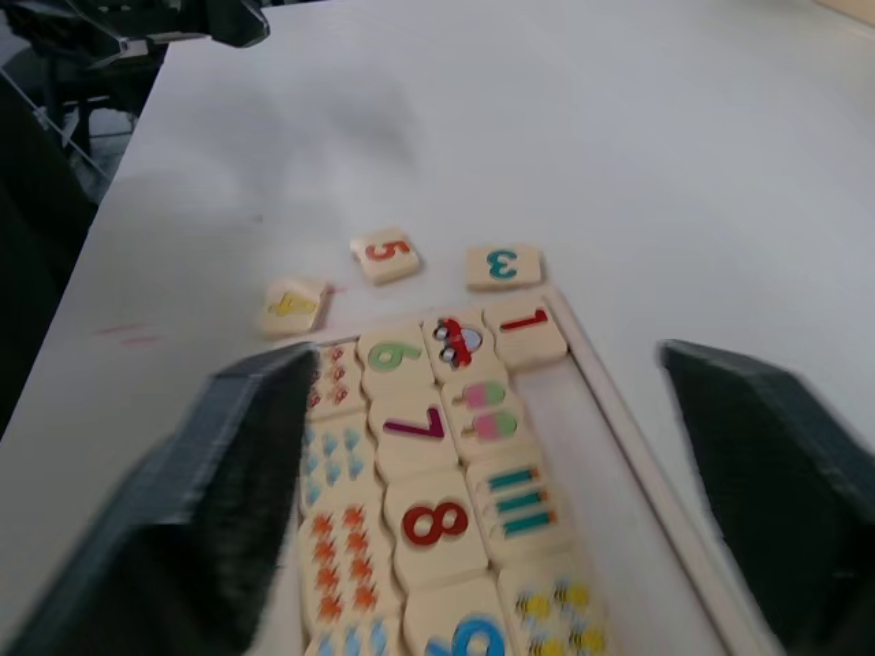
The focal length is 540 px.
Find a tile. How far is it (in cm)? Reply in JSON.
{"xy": [429, 515], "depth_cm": 17.0}
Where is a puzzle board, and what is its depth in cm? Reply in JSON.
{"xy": [521, 526], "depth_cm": 16.6}
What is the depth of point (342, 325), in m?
0.238
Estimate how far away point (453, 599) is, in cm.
15.3
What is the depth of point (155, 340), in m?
0.244
